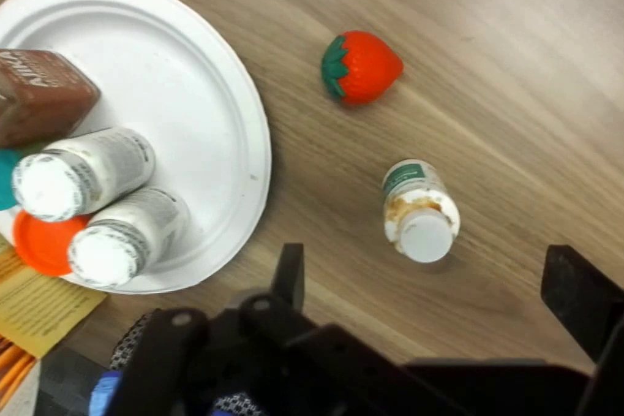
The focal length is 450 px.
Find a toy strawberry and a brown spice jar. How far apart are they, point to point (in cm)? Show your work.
Toy strawberry: at (369, 67), depth ≈ 25.9 cm
Brown spice jar: at (33, 97), depth ≈ 25.1 cm
Gap across the image ≈ 18.9 cm
Depth gap = 25.9 − 25.1 = 0.8 cm
Distance = √(gap across the image² + depth gap²) = √(18.9² + 0.8²) = 18.9 cm
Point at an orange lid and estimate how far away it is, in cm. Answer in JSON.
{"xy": [48, 245], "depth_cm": 29.4}
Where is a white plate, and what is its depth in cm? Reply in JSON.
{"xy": [210, 128], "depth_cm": 31.6}
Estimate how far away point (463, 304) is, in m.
0.348
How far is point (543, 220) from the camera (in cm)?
32.3
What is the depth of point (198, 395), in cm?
10.5
